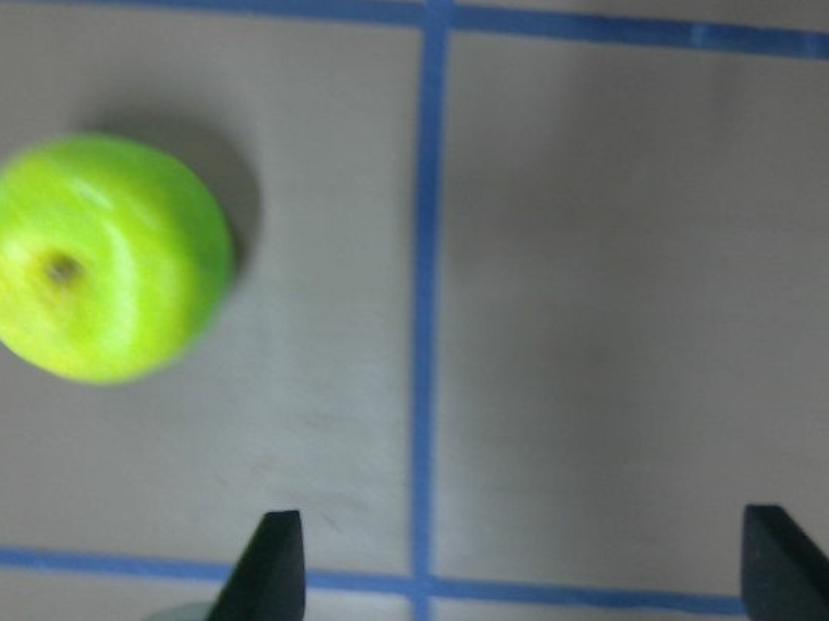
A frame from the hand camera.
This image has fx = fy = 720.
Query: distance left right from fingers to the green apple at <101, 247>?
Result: left 130 mm
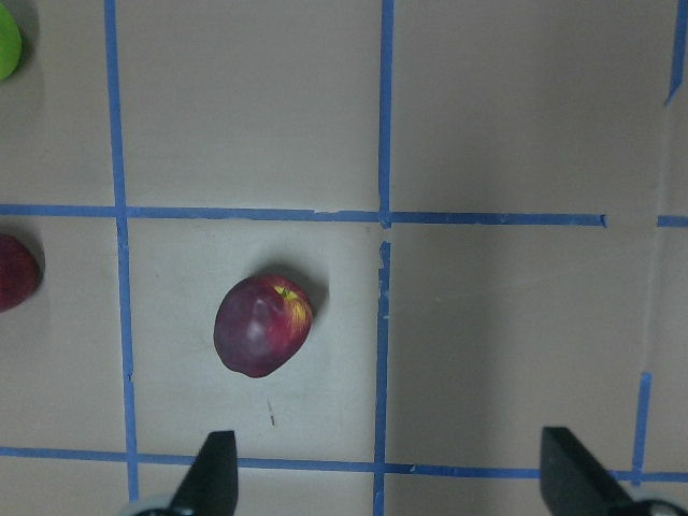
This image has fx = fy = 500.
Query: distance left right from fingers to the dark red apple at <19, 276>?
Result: left 302 mm
